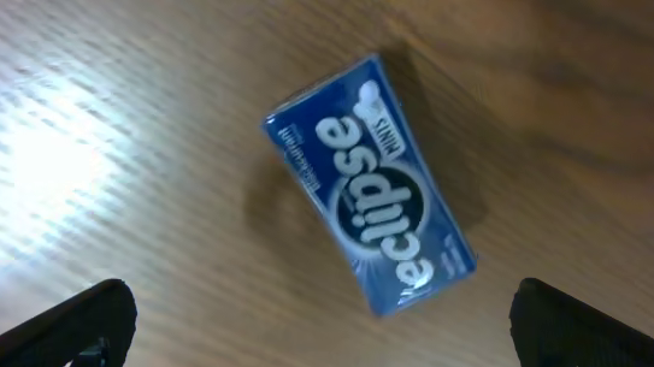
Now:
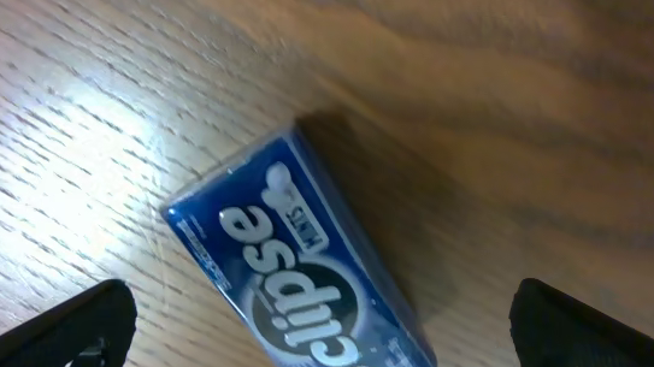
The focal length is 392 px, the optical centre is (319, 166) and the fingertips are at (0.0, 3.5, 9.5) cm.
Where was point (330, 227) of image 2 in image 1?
[405, 137]
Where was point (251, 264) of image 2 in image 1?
[339, 167]
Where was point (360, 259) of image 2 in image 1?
[425, 167]
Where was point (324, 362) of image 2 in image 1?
[391, 256]
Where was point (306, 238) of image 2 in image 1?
[386, 146]
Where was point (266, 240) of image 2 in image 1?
[354, 146]
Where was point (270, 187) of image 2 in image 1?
[361, 101]
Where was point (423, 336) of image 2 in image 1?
[464, 241]
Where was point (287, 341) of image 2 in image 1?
[362, 237]
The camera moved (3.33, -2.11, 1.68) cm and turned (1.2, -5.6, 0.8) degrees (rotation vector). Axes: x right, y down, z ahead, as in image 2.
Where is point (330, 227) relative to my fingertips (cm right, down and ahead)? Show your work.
In image 1: (405, 137)
Lens distortion: small
With the camera's turn undone = (405, 137) rotated by (-1.2, 5.6, -0.8) degrees = (446, 143)
Disparity in x = 446 - 330 = 116 px
Pixels from centre = 446 - 319 = 127 px
Depth = (focal length * move right - pixels from centre * move ahead) / disparity = (392 * 3.33 - 127 * 1.68) / 116 = (1305.36 - 213.36) / 116 = 1092 / 116 = 9.4 cm
Right of the camera = (x - centre x) * depth / focal length = (330 - 319) * 9.4 / 392 = 0.3 cm
Down from the camera = (y - centre y) * depth / focal length = (227 - 166) * 9.4 / 392 = 1.5 cm
From the fingertips = (right, down, depth) - fingertips = (0.3, 1.5, 9.4) - (0.0, 3.5, 9.5) = (0.3, -2.0, -0.1) cm
Is that point where the fingertips would close? no
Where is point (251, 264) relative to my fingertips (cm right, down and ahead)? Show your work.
In image 1: (339, 167)
Lens distortion: small
With the camera's turn undone = (339, 167) rotated by (-1.2, 5.6, -0.8) degrees = (378, 175)
Disparity in x = 378 - 251 = 127 px
Pixels from centre = 378 - 319 = 59 px
Depth = (focal length * move right - pixels from centre * move ahead) / disparity = (392 * 3.33 - 59 * 1.68) / 127 = (1305.36 - 99.12) / 127 = 1206.24 / 127 = 9.5 cm
Right of the camera = (x - centre x) * depth / focal length = (251 - 319) * 9.5 / 392 = -1.6 cm
Down from the camera = (y - centre y) * depth / focal length = (264 - 166) * 9.5 / 392 = 2.4 cm
From the fingertips = (right, down, depth) - fingertips = (-1.6, 2.4, 9.5) - (0.0, 3.5, 9.5) = (-1.6, -1.1, 0.0) cm
Is that point where the fingertips would close? yes
